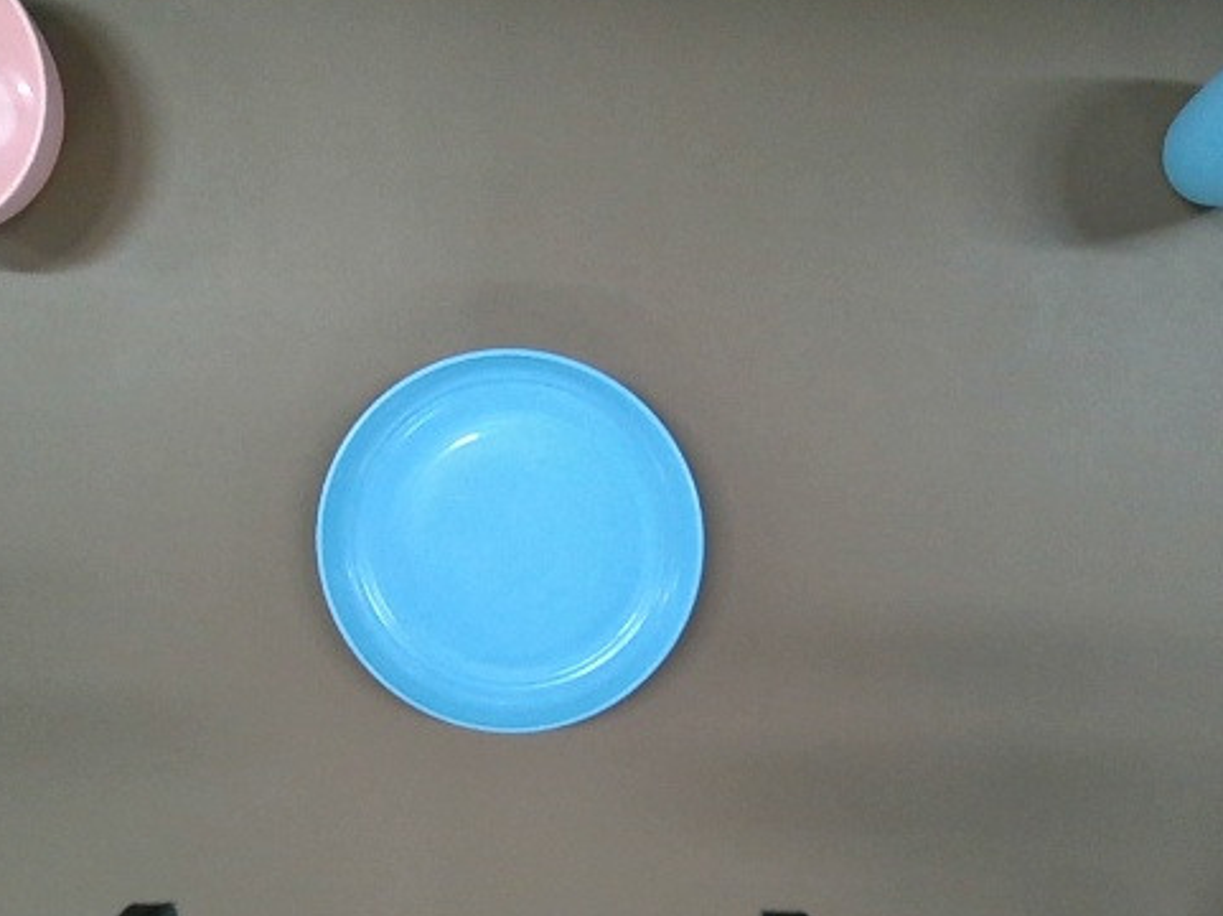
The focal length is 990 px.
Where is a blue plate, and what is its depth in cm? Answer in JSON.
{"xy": [512, 540], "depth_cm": 52.2}
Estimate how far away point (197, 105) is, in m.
0.500
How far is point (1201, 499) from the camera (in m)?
0.508
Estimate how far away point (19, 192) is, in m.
0.463
